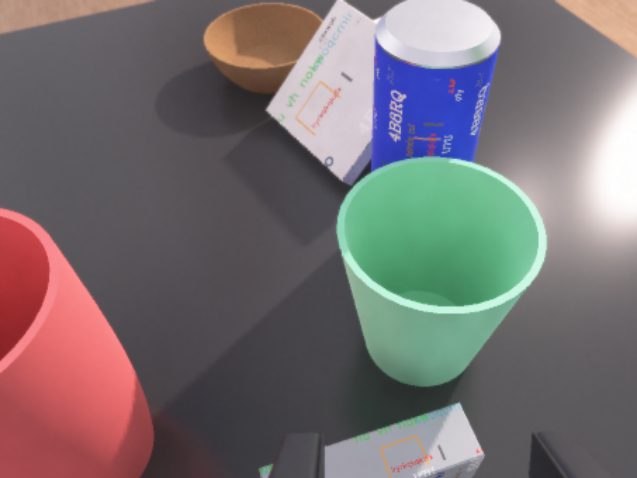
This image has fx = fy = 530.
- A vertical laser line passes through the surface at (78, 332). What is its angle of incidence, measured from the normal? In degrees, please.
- 90°
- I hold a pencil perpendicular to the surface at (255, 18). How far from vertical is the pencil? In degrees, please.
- 71°
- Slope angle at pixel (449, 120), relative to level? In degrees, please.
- 90°
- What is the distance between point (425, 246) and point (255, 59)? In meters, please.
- 0.26 metres
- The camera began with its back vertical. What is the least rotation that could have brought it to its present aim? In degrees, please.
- 49°
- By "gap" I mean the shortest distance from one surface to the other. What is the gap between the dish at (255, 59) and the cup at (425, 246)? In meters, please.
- 0.19 metres
